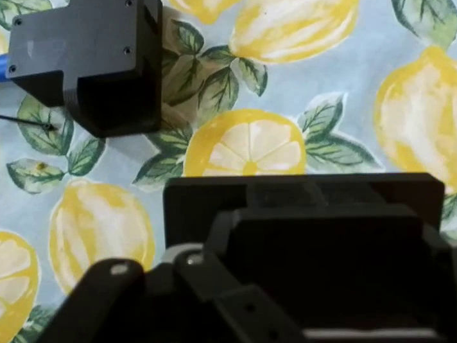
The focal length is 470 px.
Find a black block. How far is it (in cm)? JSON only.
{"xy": [87, 45], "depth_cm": 28.7}
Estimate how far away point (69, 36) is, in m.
0.29
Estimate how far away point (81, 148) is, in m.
0.32
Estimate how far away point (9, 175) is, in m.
0.33
